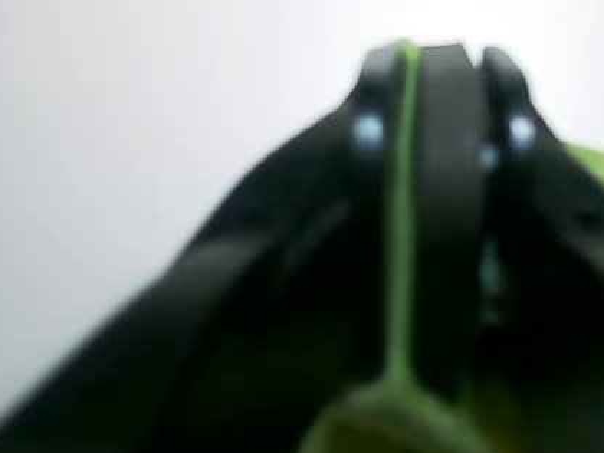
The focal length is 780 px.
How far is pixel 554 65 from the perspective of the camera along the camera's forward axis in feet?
0.61

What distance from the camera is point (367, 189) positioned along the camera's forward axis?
0.10 meters

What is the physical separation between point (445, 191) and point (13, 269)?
12.3cm

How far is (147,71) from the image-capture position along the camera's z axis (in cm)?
19.6

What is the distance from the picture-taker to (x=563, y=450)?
3.43 inches

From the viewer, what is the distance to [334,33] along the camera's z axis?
19.4 cm

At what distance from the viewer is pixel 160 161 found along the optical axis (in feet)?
0.62

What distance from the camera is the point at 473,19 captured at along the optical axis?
0.19 meters

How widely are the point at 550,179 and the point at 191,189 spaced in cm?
11.1

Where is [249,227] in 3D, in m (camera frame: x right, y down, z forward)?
(-0.005, 0.000, 0.087)

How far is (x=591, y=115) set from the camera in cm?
18.3

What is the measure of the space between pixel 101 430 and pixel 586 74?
159 mm

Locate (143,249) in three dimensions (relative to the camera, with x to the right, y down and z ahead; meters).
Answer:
(-0.035, 0.005, 0.185)

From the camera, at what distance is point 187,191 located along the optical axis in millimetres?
187

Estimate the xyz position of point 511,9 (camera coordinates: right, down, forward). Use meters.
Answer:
(0.054, -0.056, 0.192)
